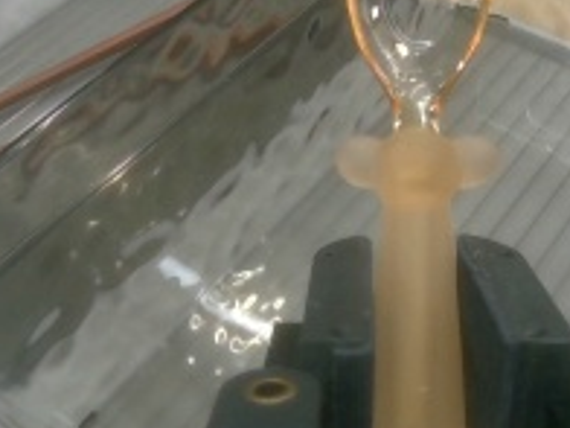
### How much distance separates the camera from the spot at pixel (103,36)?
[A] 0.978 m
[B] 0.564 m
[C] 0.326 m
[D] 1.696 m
C

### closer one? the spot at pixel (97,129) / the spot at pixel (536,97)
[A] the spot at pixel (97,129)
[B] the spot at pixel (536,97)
A

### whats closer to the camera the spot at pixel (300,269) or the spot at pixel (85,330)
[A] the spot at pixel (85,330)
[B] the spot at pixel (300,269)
A

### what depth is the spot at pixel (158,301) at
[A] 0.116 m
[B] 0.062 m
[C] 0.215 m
C

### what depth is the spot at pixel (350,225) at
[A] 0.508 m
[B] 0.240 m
B

